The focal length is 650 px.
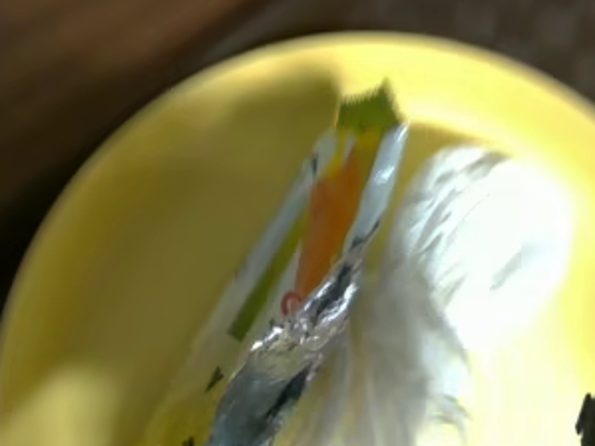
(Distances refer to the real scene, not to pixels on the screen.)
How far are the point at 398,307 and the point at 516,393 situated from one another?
0.06 metres

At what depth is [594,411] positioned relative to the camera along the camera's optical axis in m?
0.09

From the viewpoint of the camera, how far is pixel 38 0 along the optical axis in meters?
0.19

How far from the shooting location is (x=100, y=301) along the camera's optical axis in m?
0.17

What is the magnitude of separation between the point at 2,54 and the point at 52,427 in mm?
107

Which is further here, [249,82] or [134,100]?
[134,100]

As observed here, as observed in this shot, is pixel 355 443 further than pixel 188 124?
No

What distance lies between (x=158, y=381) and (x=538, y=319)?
10.4cm

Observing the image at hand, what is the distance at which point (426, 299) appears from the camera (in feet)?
0.46

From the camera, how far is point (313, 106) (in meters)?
0.17

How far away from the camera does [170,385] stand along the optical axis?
16.8cm

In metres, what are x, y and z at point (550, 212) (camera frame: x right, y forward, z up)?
(0.067, 0.174, 0.003)

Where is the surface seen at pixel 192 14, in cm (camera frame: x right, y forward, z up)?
(-3.2, 19.1, 6.3)

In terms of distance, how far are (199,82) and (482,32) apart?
0.09m

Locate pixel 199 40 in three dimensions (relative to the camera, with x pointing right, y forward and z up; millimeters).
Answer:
(-29, 190, 54)

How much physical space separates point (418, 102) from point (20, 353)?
0.12m

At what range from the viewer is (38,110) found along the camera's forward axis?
183 mm

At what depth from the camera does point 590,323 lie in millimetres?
181

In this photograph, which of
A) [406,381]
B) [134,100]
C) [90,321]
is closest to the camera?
[406,381]

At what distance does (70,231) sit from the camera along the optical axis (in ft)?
0.51

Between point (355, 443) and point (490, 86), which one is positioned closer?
point (355, 443)

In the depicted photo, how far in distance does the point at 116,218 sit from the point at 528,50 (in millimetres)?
130

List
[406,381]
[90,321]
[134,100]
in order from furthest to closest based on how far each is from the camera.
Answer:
1. [134,100]
2. [90,321]
3. [406,381]
